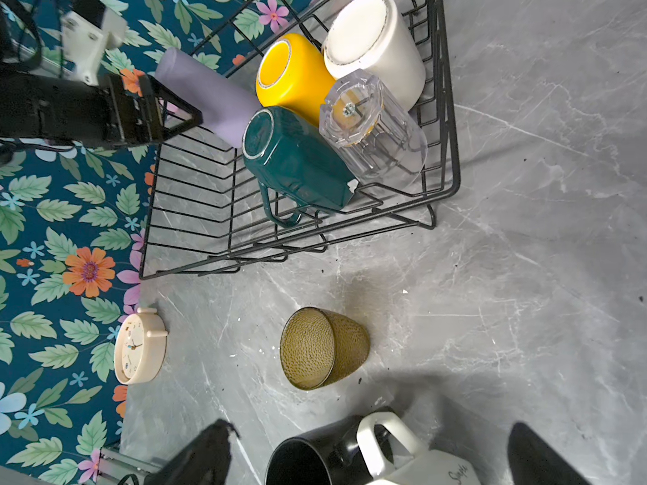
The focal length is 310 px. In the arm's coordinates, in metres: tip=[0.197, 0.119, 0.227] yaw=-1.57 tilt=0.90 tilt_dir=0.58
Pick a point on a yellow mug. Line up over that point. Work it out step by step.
Yellow mug: at (294, 78)
Going straight down, the gripper lands at: (503, 378)
Gap right in the picture ≈ -0.141 m
Gap up in the picture ≈ 0.271 m
Picture right, in the arm's axes = (cos(yaw), sin(yaw)) = (cos(-1.57), sin(-1.57)) = (0.001, -1.000)
Picture up, in the arm's axes = (-sin(yaw), cos(yaw)) = (1.000, 0.001)
Move = gap right × picture right + gap up × picture up = -0.141 × (0.001, -1.000) + 0.271 × (1.000, 0.001) = (0.271, 0.141) m
Target = tip + move = (0.197, 0.119) + (0.271, 0.141) = (0.468, 0.260) m
Distance to move = √(0.271² + 0.141²) = 0.305 m
Lined up to begin with (within 0.02 m)? 0.305 ≥ 0.02, so no
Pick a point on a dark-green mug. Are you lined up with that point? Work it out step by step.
Dark-green mug: at (296, 165)
Going straight down, the gripper lands at: (503, 378)
Gap right in the picture ≈ -0.142 m
Gap up in the picture ≈ 0.185 m
Picture right, in the arm's axes = (cos(yaw), sin(yaw)) = (cos(-1.57), sin(-1.57)) = (0.001, -1.000)
Picture up, in the arm's axes = (-sin(yaw), cos(yaw)) = (1.000, 0.001)
Move = gap right × picture right + gap up × picture up = -0.142 × (0.001, -1.000) + 0.185 × (1.000, 0.001) = (0.185, 0.142) m
Target = tip + move = (0.197, 0.119) + (0.185, 0.142) = (0.382, 0.261) m
Distance to move = √(0.185² + 0.142²) = 0.233 m
Lined up (within 0.02 m)? 0.233 ≥ 0.02, so no
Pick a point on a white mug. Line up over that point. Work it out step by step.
White mug: at (369, 42)
Going straight down, the gripper lands at: (503, 378)
Gap right in the picture ≈ -0.060 m
Gap up in the picture ≈ 0.277 m
Picture right, in the arm's axes = (cos(yaw), sin(yaw)) = (cos(-1.57), sin(-1.57)) = (0.001, -1.000)
Picture up, in the arm's axes = (-sin(yaw), cos(yaw)) = (1.000, 0.001)
Move = gap right × picture right + gap up × picture up = -0.060 × (0.001, -1.000) + 0.277 × (1.000, 0.001) = (0.277, 0.060) m
Target = tip + move = (0.197, 0.119) + (0.277, 0.060) = (0.474, 0.179) m
Distance to move = √(0.277² + 0.060²) = 0.283 m
Lined up to begin with (within 0.02 m)? 0.283 ≥ 0.02, so no
